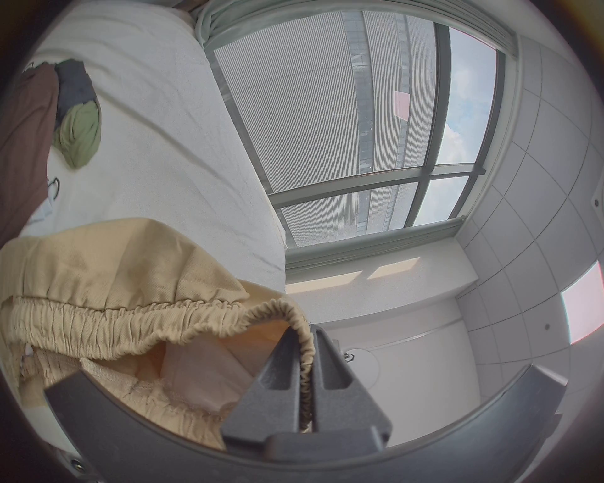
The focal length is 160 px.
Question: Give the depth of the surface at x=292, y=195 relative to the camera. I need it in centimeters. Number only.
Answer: 149.2

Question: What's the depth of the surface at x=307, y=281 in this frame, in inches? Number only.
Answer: 87.5

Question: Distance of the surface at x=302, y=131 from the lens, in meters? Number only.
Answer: 1.083

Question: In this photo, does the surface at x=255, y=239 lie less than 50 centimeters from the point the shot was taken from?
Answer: No

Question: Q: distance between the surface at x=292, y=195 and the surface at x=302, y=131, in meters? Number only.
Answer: 0.578

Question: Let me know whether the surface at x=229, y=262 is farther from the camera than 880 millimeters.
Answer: No

